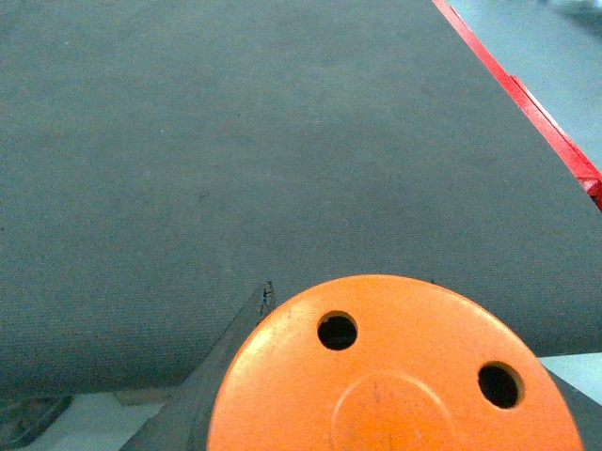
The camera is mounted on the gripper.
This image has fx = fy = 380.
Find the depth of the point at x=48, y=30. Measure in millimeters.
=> 588 mm
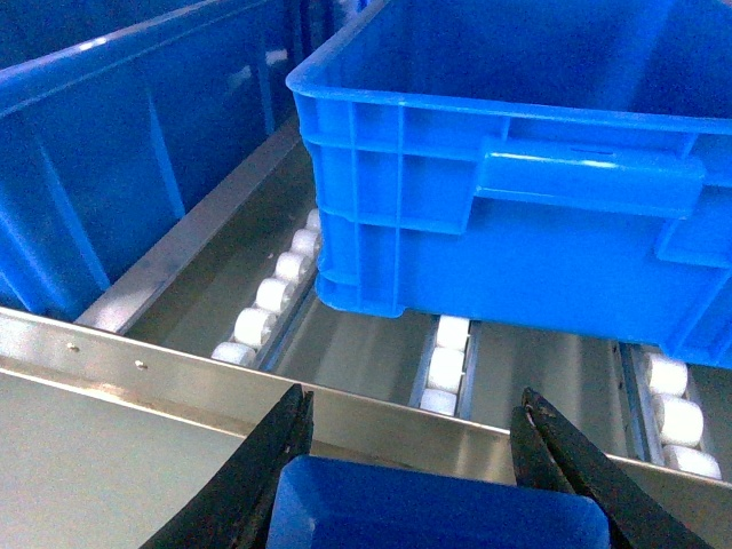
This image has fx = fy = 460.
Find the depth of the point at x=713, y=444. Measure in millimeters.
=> 280 mm
